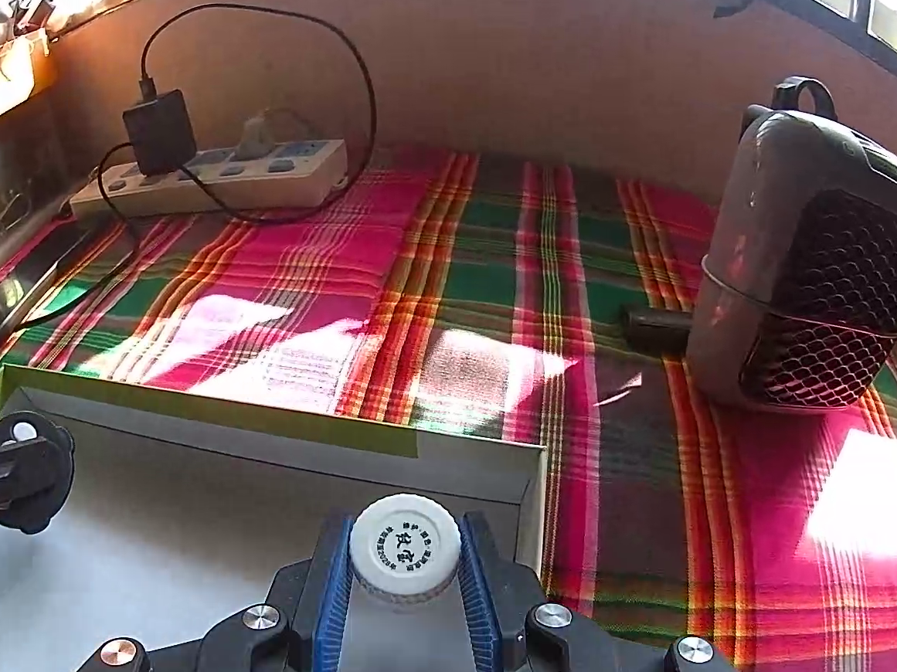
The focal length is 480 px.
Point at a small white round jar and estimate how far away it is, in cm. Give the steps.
Location: (406, 546)
Edges: (405, 493), (405, 602)
Apparent span = 602 - 493 = 109 px
Physical span ≈ 2.6 cm
Distance = focal length · physical span / apparent span = 480 · 2.6 / 109 = 11.4 cm
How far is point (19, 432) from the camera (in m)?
0.141
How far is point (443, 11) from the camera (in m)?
0.272
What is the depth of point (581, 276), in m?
0.244
